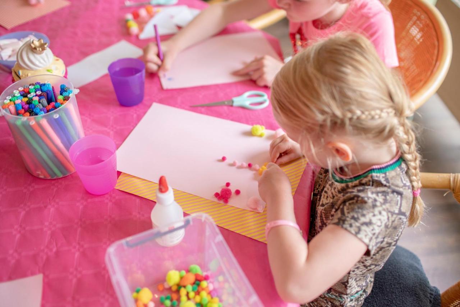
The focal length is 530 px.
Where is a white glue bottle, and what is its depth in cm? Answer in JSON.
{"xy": [167, 215], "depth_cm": 77.2}
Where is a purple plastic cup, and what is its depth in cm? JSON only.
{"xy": [95, 163], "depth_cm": 87.0}
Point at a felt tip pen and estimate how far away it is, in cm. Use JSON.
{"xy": [158, 42], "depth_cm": 109.8}
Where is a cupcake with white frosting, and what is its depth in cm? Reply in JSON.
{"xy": [37, 61], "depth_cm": 92.5}
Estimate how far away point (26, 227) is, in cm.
81.4
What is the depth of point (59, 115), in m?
0.831
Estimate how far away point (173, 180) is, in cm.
88.9
